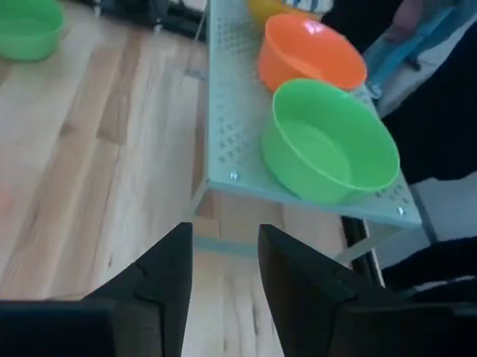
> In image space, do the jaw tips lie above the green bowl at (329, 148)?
no
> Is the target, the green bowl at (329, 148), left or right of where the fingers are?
right
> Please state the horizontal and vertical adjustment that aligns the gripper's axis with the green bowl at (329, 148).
right 12.2 centimetres and down 2.5 centimetres
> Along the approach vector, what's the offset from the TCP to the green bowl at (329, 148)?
21.5 centimetres
